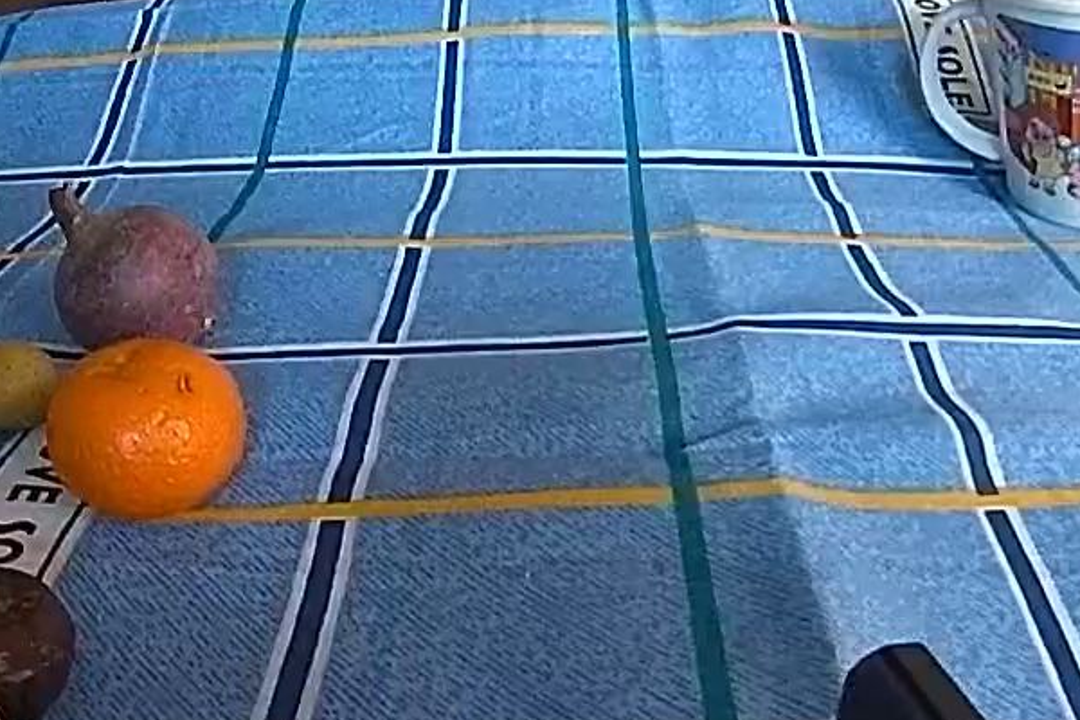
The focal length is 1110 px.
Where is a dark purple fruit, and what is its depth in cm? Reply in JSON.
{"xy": [141, 265], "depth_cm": 30.5}
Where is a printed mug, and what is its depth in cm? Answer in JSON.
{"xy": [1061, 78], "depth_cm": 34.3}
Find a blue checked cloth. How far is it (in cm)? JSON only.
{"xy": [659, 378], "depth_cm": 28.4}
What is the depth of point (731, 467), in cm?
24.6
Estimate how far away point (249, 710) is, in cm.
19.6
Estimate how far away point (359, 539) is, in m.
0.241
